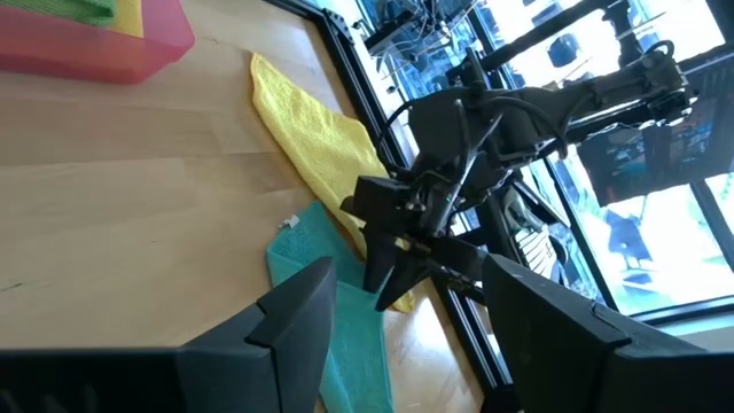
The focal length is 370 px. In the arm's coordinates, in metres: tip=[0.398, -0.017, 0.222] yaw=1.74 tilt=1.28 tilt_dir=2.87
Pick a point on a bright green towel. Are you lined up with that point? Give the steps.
Bright green towel: pixel (87, 16)
Going straight down, the gripper lands at: (58, 389)
Gap right in the picture ≈ -0.107 m (measured in the arm's xy plane; from this camera angle, the point appears right of the landing spot)
Gap up in the picture ≈ 0.205 m
Picture right, in the arm's axes = (cos(yaw), sin(yaw)) = (cos(1.74), sin(1.74)) = (-0.168, 0.986)
Picture up, in the arm's axes = (-sin(yaw), cos(yaw)) = (-0.986, -0.168)
Move = gap right × picture right + gap up × picture up = -0.107 × (-0.168, 0.986) + 0.205 × (-0.986, -0.168) = (-0.184, -0.140) m
Target = tip + move = (0.398, -0.017) + (-0.184, -0.140) = (0.214, -0.157) m
Length of the move = √((-0.184)² + (-0.140)²) = 0.231 m
Lined up (within 0.02 m)? 0.231 ≥ 0.02, so no
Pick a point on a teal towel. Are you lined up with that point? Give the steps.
Teal towel: pixel (356, 383)
Going straight down, the gripper lands at: (58, 389)
Gap right in the picture ≈ 0.246 m
Gap up in the picture ≈ 0.053 m
Picture right, in the arm's axes = (cos(yaw), sin(yaw)) = (cos(1.74), sin(1.74)) = (-0.168, 0.986)
Picture up, in the arm's axes = (-sin(yaw), cos(yaw)) = (-0.986, -0.168)
Move = gap right × picture right + gap up × picture up = 0.246 × (-0.168, 0.986) + 0.053 × (-0.986, -0.168) = (-0.094, 0.234) m
Target = tip + move = (0.398, -0.017) + (-0.094, 0.234) = (0.304, 0.217) m
Length of the move = √((-0.094)² + 0.234²) = 0.252 m
Lined up (within 0.02 m)? 0.252 ≥ 0.02, so no
